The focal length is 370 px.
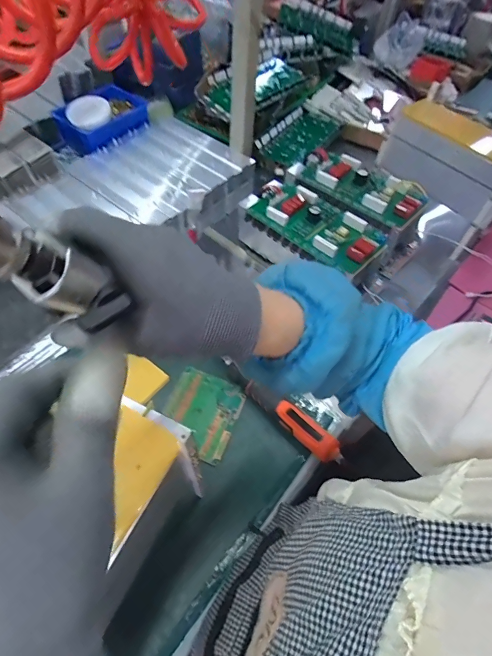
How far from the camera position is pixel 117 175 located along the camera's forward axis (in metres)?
0.839

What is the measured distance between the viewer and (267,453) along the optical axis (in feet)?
2.082

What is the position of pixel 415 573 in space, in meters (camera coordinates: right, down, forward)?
(0.097, 0.140, 0.212)

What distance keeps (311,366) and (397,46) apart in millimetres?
1542

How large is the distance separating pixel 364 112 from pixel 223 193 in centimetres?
60.0

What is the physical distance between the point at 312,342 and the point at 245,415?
0.386m

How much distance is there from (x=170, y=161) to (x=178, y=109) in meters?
0.262

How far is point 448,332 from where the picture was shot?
0.999 feet

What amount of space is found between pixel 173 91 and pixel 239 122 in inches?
11.65

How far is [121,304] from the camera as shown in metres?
0.195

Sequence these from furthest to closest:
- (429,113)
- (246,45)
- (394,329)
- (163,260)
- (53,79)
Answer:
1. (53,79)
2. (429,113)
3. (246,45)
4. (394,329)
5. (163,260)

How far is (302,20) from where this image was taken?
1.250 m

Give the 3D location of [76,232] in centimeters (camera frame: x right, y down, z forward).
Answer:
(-8.8, -4.9, 19.2)

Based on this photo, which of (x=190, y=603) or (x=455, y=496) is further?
(x=190, y=603)

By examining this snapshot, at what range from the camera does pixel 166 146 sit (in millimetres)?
912

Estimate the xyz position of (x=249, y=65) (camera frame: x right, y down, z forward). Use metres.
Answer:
(0.007, -0.531, 0.749)

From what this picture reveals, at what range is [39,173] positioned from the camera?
0.811 metres

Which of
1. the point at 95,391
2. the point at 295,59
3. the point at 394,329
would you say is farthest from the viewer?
the point at 295,59

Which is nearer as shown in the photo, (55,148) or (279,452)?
(279,452)

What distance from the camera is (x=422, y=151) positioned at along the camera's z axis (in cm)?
80.3

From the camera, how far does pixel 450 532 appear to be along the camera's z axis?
0.694ft

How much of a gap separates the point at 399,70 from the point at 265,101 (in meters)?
0.684
